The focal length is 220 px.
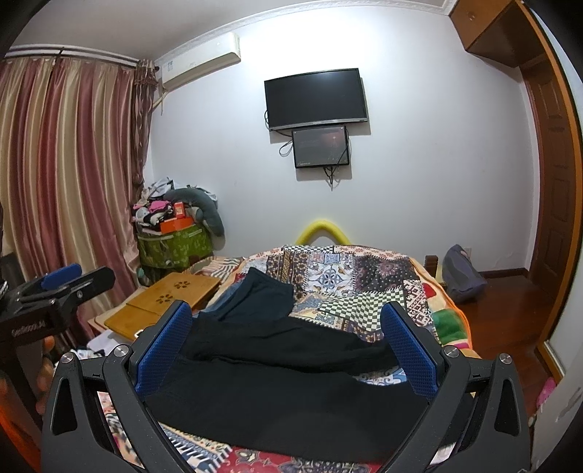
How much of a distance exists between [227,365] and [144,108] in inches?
94.20

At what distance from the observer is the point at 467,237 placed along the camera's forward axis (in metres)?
1.410

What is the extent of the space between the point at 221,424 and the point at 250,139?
70.64 inches

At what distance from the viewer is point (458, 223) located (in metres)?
1.405

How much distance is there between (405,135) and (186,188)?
1.783 m

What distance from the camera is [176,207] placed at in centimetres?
162.9

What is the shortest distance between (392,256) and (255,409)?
0.865 metres

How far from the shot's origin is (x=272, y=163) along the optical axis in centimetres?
167.8

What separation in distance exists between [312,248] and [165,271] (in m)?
1.411

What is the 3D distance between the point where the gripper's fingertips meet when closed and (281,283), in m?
0.680

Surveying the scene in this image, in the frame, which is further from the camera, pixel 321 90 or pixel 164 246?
pixel 164 246

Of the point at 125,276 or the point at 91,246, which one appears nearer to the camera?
the point at 91,246

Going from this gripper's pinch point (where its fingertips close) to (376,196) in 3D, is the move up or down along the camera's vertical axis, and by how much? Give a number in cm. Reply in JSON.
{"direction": "up", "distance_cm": 36.4}

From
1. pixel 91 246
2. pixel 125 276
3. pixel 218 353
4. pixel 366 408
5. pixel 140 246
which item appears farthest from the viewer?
pixel 140 246

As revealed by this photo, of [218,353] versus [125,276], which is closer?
[218,353]

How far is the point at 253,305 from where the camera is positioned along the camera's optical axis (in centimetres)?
70.5

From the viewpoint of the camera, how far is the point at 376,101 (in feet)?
4.311

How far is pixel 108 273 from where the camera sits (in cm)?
13.8

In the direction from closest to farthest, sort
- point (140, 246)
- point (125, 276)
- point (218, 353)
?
point (218, 353) → point (125, 276) → point (140, 246)

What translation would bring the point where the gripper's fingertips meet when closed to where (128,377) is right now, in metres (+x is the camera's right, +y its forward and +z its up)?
(-0.056, -0.075, -0.011)

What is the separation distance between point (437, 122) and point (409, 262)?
1.225 m

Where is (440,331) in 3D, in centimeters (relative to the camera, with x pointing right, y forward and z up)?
(39.1, 43.6, -22.8)

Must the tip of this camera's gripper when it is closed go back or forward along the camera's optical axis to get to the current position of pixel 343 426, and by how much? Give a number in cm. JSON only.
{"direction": "forward", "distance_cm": 10.5}

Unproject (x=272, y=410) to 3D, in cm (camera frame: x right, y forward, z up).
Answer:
(-1.9, 26.5, -25.1)

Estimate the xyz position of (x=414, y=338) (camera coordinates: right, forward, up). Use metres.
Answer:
(0.058, 0.083, -0.044)

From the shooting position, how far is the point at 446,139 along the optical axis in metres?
1.240

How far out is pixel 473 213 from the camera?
1.338 meters
